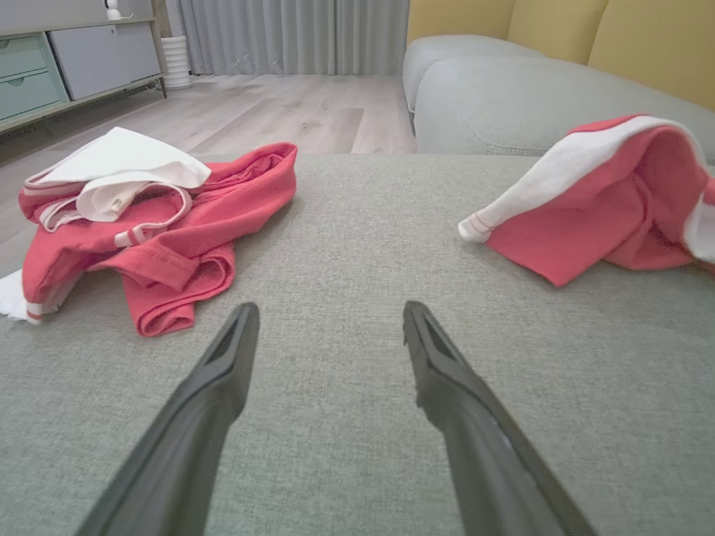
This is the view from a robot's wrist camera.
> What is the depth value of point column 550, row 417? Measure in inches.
6.2
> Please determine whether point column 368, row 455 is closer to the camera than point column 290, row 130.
yes
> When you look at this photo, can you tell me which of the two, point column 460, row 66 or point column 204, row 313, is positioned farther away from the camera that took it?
point column 460, row 66
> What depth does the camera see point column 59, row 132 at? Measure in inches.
73.9
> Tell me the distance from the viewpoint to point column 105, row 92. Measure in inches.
78.9
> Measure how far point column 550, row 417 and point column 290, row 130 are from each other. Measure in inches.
77.1
